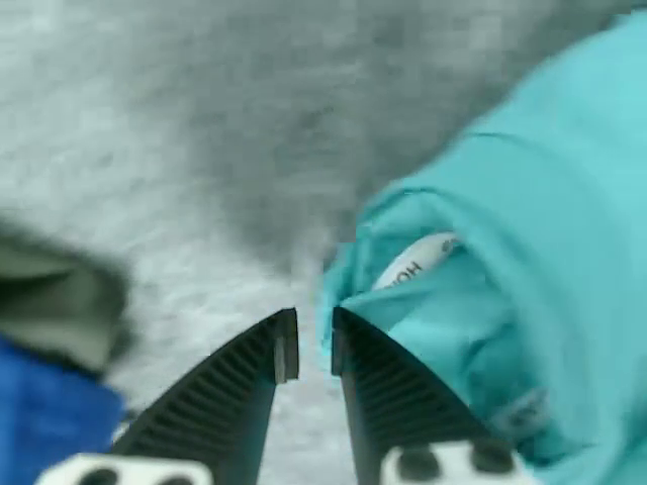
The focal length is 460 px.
Operator: please estimate depth for the spot at pixel (311, 469)
No need to be exact. Answer in a sentence.
Robot: The distance from the camera to the spot at pixel (311, 469) is 0.16 metres.
Operator: Is the spot at pixel (352, 462) nearer the camera than the spot at pixel (210, 215), or is it the reverse? Answer in a sentence.
Robot: Between the spot at pixel (352, 462) and the spot at pixel (210, 215), the lens is nearest to the spot at pixel (210, 215).
Operator: Depth order question: does the spot at pixel (241, 286) come after the spot at pixel (263, 17) going away from the camera?
Robot: yes
Operator: Find the distance between the spot at pixel (241, 286) and the spot at pixel (263, 17). No need to be exact. Answer in a sentence.
Robot: The actual distance between the spot at pixel (241, 286) and the spot at pixel (263, 17) is close to 0.07 metres.
